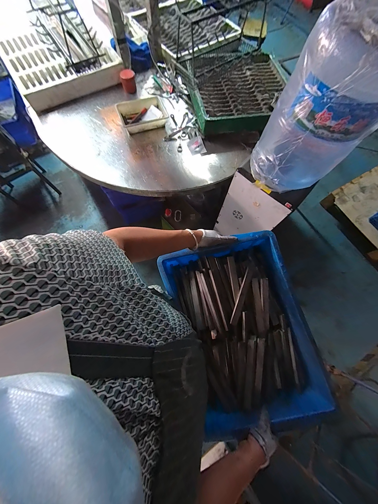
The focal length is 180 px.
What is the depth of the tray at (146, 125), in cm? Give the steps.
Edges: (121, 121), (166, 110)
True span ≈ 25.2 cm
Span in the image = √((166 − 121)² + (121 − 110)²) = 46 px
Distance from the camera = focal length × true span ÷ span in the image = 180 × 25.2 ÷ 46 = 98.6 cm
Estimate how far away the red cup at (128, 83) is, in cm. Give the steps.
Edges: (127, 68), (129, 94)
True span ≈ 14.8 cm
Span in the image = √((129 − 127)² + (94 − 68)²) = 26 px
Distance from the camera = focal length × true span ÷ span in the image = 180 × 14.8 ÷ 26 = 102.5 cm
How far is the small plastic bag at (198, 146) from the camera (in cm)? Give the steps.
Edges: (195, 136), (203, 154)
True span ≈ 10.2 cm
Span in the image = √((203 − 195)² + (154 − 136)²) = 20 px
Distance from the camera = focal length × true span ÷ span in the image = 180 × 10.2 ÷ 20 = 91.8 cm
